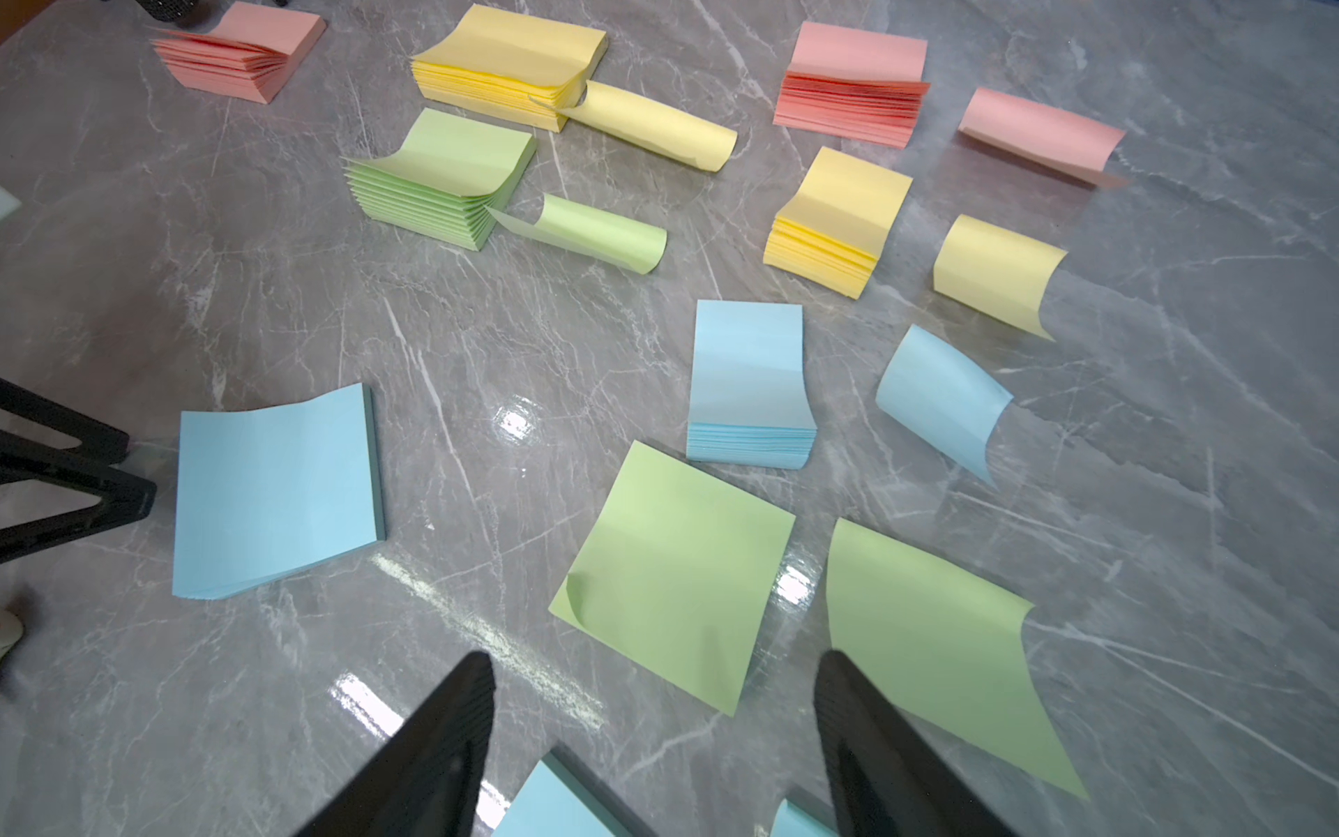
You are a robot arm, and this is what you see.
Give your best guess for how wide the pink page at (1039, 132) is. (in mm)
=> 32 mm
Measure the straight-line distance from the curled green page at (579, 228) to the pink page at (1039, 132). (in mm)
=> 254 mm
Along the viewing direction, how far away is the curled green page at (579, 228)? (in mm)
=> 250 mm
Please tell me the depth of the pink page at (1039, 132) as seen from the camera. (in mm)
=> 253 mm
